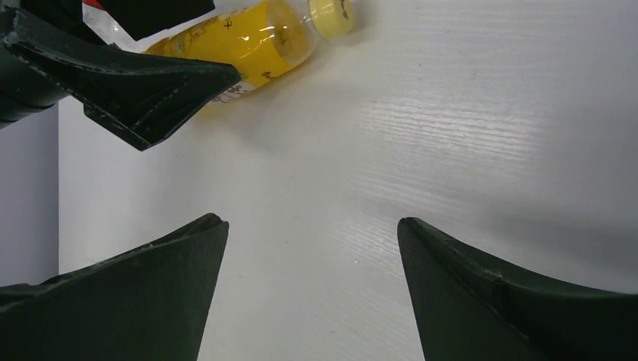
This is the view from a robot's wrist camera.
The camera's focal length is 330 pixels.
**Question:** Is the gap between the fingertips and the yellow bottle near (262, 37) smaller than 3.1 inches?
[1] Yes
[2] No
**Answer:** 2

